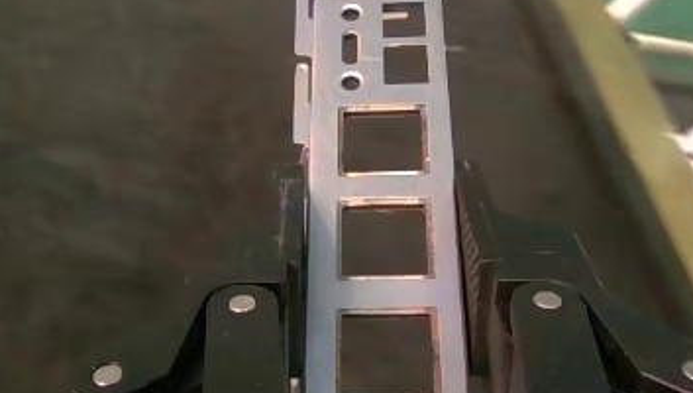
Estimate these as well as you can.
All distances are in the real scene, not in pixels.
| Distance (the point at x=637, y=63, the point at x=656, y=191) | 0.077 meters |
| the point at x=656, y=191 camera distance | 0.370 meters |
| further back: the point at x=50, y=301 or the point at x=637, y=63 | the point at x=637, y=63 |
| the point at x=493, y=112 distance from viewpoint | 0.348 meters |
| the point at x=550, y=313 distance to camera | 0.117 meters |
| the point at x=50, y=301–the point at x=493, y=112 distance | 0.198 meters |
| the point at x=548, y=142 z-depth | 0.355 meters |
